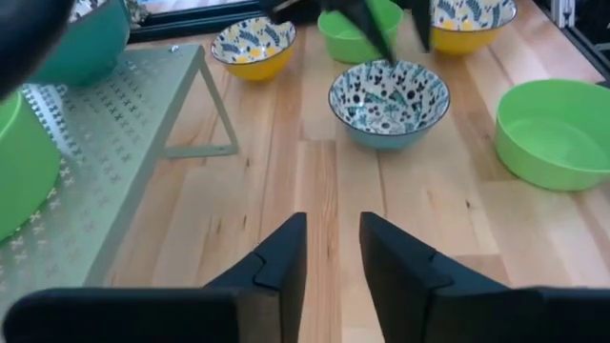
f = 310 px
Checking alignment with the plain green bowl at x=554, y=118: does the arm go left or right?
right
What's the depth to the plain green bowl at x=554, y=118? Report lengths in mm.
approximately 326 mm
